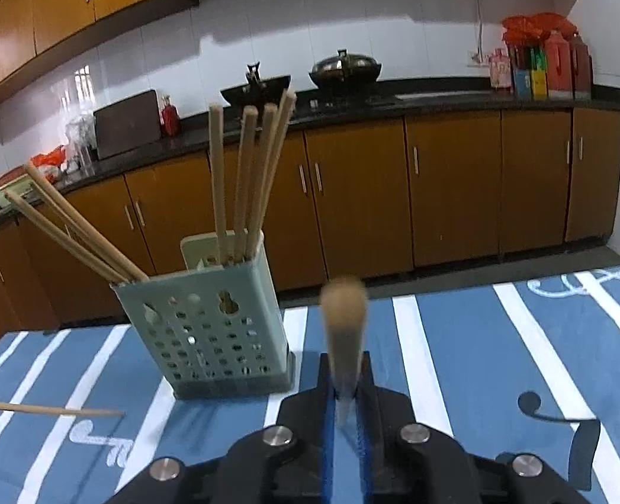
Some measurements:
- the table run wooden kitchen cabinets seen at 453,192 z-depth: 4.6ft
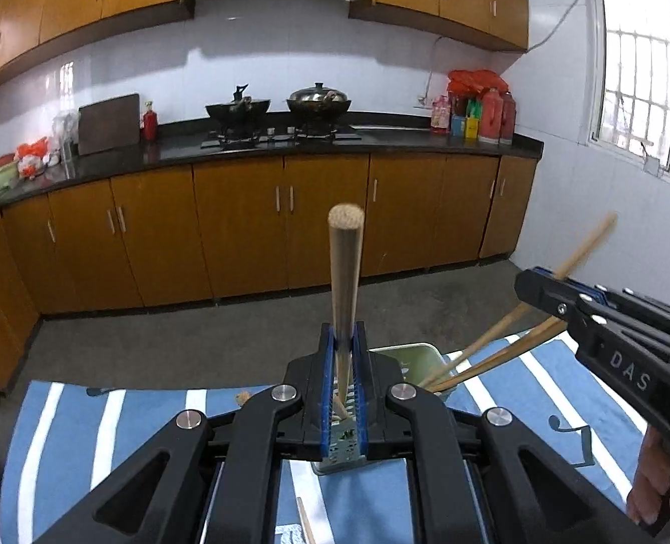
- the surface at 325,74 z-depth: 4.9ft
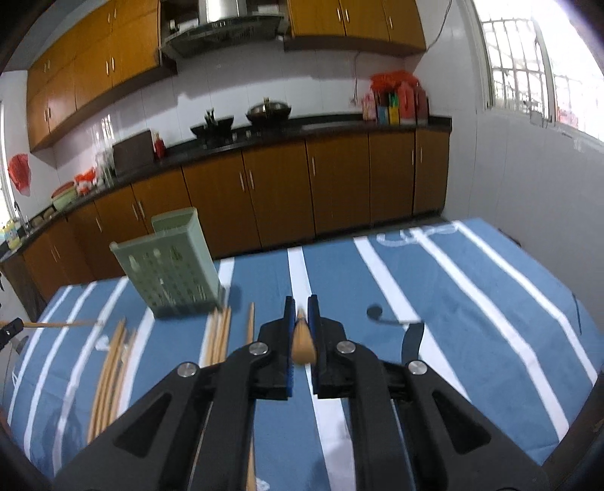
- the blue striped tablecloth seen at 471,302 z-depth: 0.9ft
